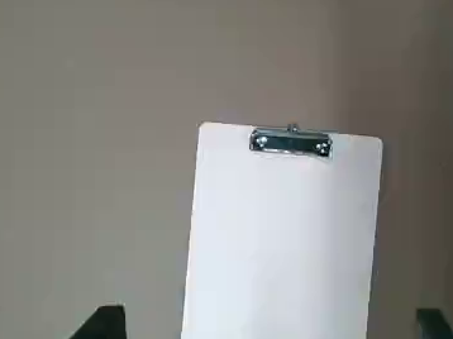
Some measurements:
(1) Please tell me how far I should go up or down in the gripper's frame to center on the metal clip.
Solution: 1.2 centimeters up
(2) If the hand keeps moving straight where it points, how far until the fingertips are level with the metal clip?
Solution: 43.9 centimeters
